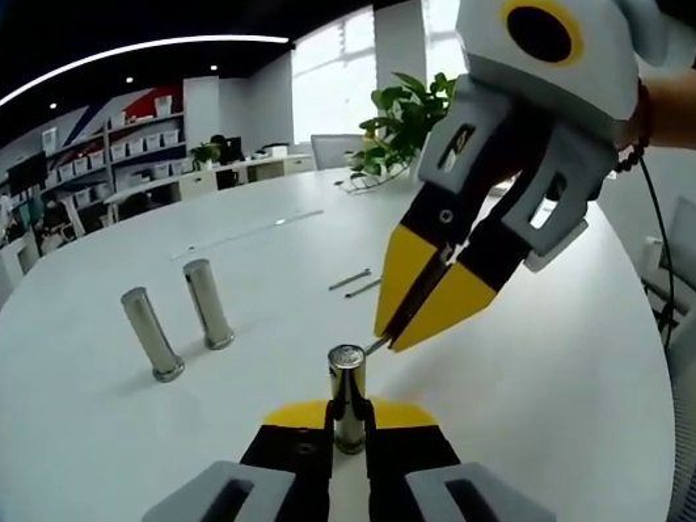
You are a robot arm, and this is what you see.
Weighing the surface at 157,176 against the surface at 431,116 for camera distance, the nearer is the surface at 431,116.
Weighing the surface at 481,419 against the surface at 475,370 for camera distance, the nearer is the surface at 481,419.
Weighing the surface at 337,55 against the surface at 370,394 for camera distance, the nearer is the surface at 370,394.
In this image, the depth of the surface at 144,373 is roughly 15.2 cm.
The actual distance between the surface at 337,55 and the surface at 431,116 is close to 343.0 cm.
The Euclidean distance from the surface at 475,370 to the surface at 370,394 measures 7.1 cm.
